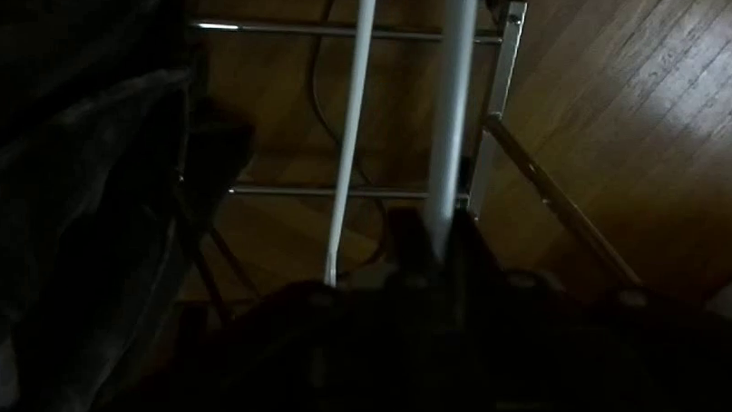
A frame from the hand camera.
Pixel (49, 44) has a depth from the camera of 46.2 cm.
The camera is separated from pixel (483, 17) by 106.4 cm.
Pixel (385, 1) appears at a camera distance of 103.5 cm.
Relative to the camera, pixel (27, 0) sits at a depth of 46.6 cm.
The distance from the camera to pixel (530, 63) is 112.8 cm.
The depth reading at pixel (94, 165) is 50.2 cm.
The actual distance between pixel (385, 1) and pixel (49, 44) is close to 66.0 cm.
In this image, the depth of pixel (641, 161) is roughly 125.4 cm.
